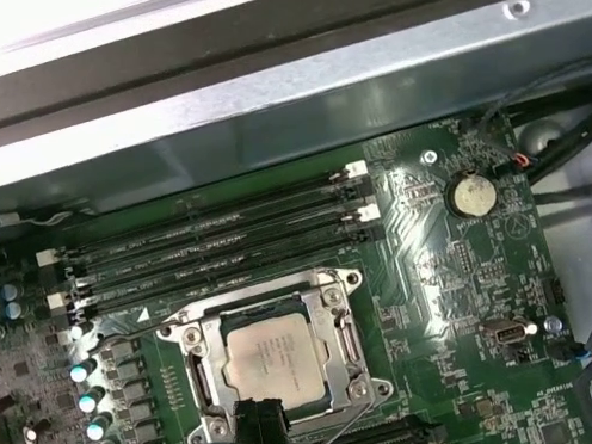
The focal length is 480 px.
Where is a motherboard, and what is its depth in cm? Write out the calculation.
Position in the image: (367, 283)
Edges: (5, 440), (562, 306)
Size in the image = √((562 - 5)² + (440 - 306)²) = 573 px
True size ≈ 28.1 cm
Depth = focal length · true size / size in the image = 480 · 28.1 / 573 = 23.5 cm
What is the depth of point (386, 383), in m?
0.23
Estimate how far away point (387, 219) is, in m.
0.23
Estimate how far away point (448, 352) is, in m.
0.23
